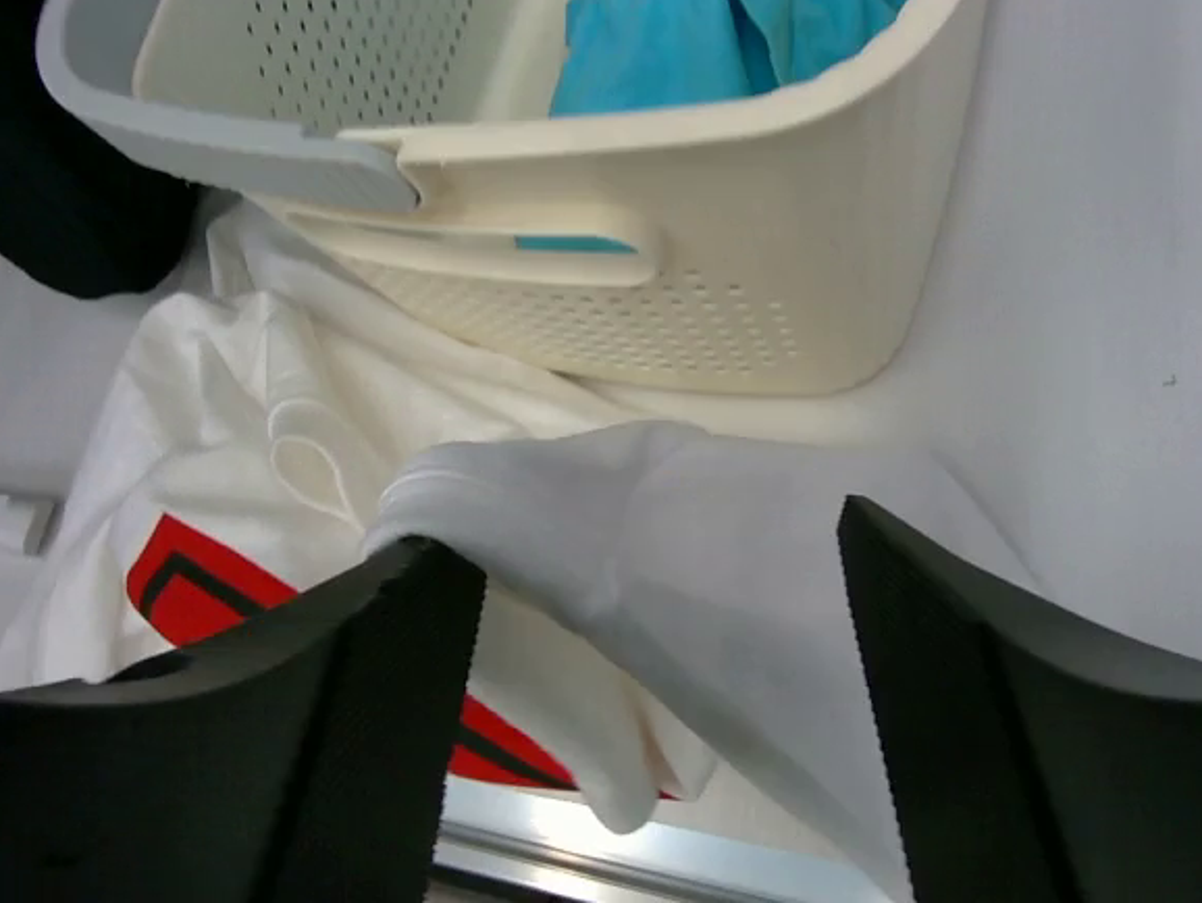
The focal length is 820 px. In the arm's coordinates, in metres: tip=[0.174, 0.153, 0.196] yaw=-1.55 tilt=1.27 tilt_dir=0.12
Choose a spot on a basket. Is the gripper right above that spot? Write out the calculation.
Basket: at (346, 65)
Spot straight below the gripper: (808, 632)
Offset right in the picture ~ -0.165 m
Offset up in the picture ~ 0.228 m
Picture right, in the arm's axes = (cos(yaw), sin(yaw)) = (cos(-1.55), sin(-1.55)) = (0.021, -1.000)
Picture up, in the arm's axes = (-sin(yaw), cos(yaw)) = (1.000, 0.021)
Move = offset right * picture right + offset up * picture up = -0.165 * (0.021, -1.000) + 0.228 * (1.000, 0.021) = (0.225, 0.170) m
Target = tip + move = (0.174, 0.153) + (0.225, 0.170) = (0.399, 0.323) m
Distance to move = sqrt(0.225**2 + 0.170**2) = 0.282 m
Lined up (within 0.02 m)? 0.282 >= 0.02, so no
